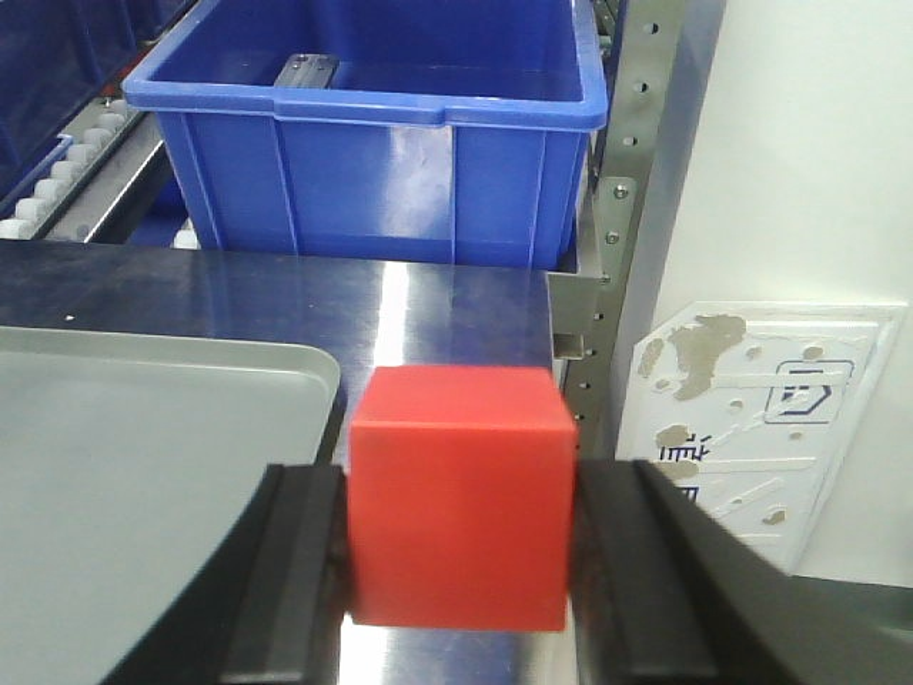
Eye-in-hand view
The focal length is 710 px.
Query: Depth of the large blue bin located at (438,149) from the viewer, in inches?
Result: 20.5 inches
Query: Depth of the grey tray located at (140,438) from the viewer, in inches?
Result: 15.6 inches
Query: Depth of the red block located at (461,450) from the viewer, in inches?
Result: 4.0 inches
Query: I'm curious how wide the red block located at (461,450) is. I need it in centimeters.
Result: 3.2 centimeters
